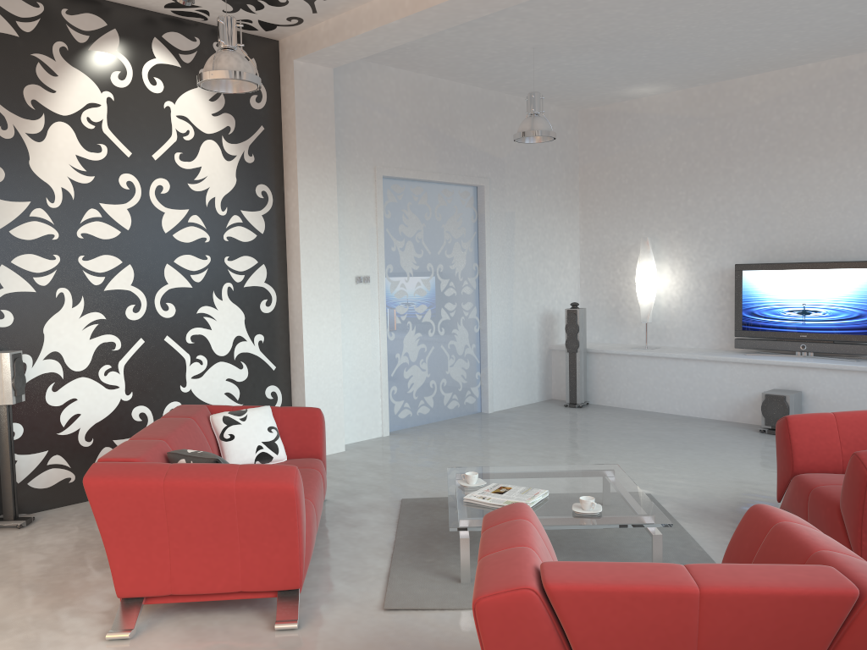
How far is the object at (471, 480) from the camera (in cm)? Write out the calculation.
Endpoints: (457, 483), (483, 479)
True size ≈ 15.6 cm
Size in the image = √((483 − 457)² + (483 − 479)²) = 26 px
Focal length ≈ 750 px
Depth = focal length × true size ÷ size in the image = 750 × 15.6 ÷ 26 = 450.0 cm
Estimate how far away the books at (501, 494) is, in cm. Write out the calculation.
Endpoints: (464, 497), (548, 496)
True size ≈ 46.6 cm
Size in the image = √((548 − 464)² + (497 − 496)²) = 84 px
Depth = focal length × true size ÷ size in the image = 750 × 46.6 ÷ 84 = 416.1 cm
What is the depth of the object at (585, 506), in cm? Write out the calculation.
Endpoints: (572, 506), (602, 506)
True size ≈ 15.7 cm
Size in the image = 602 − 572 = 30 px
Depth = focal length × true size ÷ size in the image = 750 × 15.7 ÷ 30 = 392.5 cm
